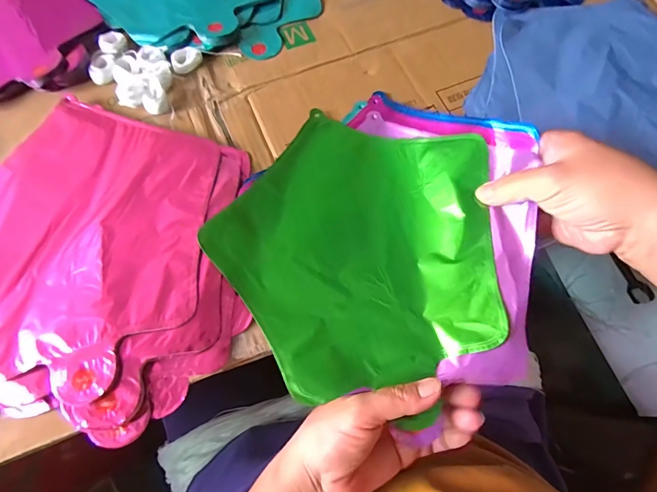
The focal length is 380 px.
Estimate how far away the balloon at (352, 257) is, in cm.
29.6
